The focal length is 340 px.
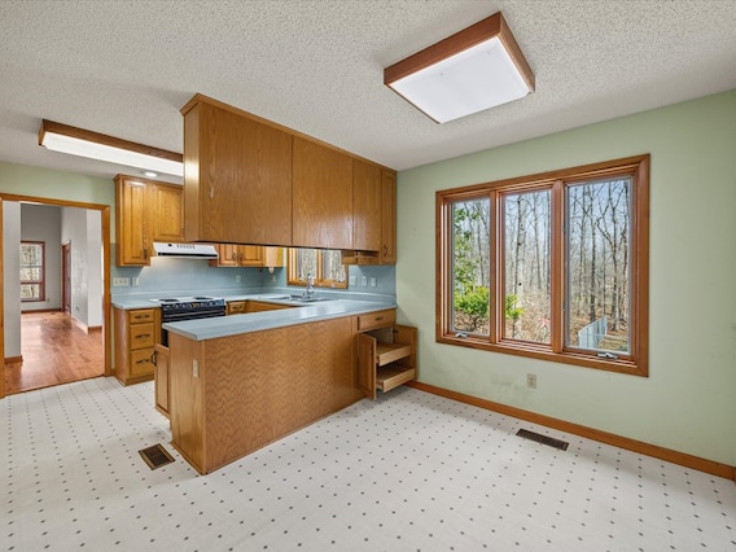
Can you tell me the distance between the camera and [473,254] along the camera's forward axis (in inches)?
133

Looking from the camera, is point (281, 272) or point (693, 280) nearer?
point (693, 280)

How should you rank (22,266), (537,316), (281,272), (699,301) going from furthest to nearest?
(22,266)
(281,272)
(537,316)
(699,301)

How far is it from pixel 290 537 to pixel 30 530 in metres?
1.28

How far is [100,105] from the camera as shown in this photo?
7.36 ft

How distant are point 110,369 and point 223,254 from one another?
1.92m

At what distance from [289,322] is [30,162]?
3254mm

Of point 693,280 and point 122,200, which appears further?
point 122,200

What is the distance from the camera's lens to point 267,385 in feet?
8.26

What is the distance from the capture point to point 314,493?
198 cm

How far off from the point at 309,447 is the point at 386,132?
2454 millimetres

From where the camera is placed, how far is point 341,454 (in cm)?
239

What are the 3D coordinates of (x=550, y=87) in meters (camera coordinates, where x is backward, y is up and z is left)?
(-2.06, 1.13, -1.09)

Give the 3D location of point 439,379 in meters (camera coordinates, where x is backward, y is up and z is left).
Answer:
(-3.48, -1.04, -0.73)

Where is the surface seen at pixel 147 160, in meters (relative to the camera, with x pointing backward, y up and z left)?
(-3.13, 1.06, 2.01)

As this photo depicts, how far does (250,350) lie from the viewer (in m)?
2.42

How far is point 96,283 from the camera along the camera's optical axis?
21.8 ft

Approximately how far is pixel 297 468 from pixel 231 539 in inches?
24.3

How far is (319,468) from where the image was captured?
7.29ft

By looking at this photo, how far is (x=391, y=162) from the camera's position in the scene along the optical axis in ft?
11.5

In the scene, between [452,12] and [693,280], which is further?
[693,280]

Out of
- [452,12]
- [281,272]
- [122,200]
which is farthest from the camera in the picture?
[281,272]

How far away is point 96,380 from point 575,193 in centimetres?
527
